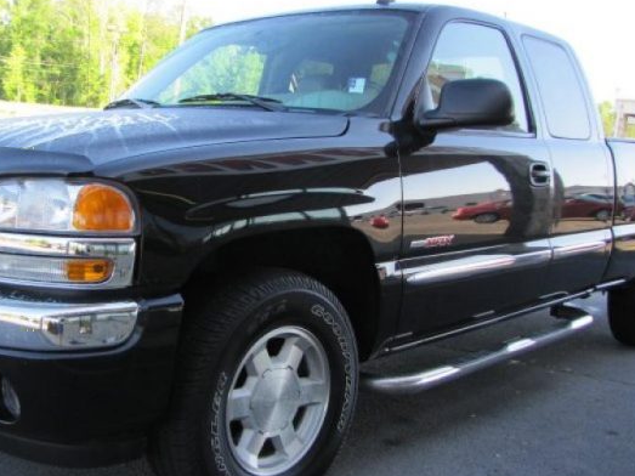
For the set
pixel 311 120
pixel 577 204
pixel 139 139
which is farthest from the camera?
pixel 577 204

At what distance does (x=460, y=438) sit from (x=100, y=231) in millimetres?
2213

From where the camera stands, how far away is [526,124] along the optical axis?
4054 millimetres

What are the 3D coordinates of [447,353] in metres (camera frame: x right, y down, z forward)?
(0.86, 0.77, 5.06)

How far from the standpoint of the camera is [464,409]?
4.04 meters

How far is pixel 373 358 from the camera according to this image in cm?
322

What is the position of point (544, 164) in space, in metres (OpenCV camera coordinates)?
(1.17, -0.38, 4.00)

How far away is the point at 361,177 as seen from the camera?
2.85 metres

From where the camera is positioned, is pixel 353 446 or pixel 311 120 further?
pixel 353 446

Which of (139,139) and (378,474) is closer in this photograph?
(139,139)

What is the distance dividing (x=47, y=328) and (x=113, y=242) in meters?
0.30

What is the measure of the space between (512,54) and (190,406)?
108 inches

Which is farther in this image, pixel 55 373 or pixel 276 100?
pixel 276 100

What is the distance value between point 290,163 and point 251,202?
0.78 ft

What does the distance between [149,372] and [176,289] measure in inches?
10.3

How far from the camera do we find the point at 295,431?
2816mm

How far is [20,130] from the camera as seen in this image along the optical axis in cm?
257

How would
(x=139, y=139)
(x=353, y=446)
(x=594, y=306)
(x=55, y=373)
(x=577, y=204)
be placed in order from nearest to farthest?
(x=55, y=373) → (x=139, y=139) → (x=353, y=446) → (x=577, y=204) → (x=594, y=306)

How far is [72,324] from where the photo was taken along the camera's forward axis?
2042 mm

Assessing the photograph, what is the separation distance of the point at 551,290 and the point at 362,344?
1.61 meters

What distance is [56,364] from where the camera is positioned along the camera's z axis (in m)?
2.03

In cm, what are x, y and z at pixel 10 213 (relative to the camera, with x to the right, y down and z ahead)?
(-90, -7, 216)

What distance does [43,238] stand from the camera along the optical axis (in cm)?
211
